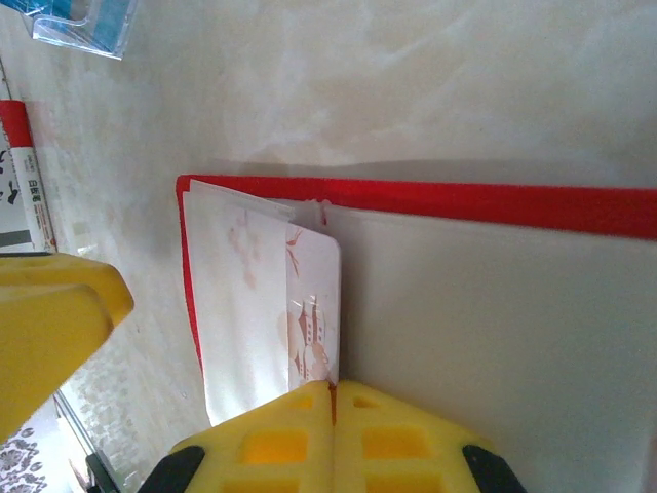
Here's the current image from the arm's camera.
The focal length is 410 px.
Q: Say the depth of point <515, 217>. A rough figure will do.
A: 7 centimetres
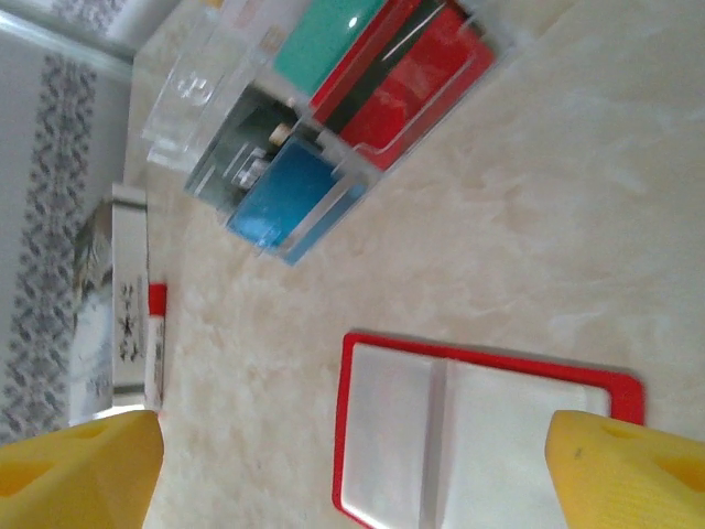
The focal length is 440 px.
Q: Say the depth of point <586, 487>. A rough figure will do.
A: 8 centimetres
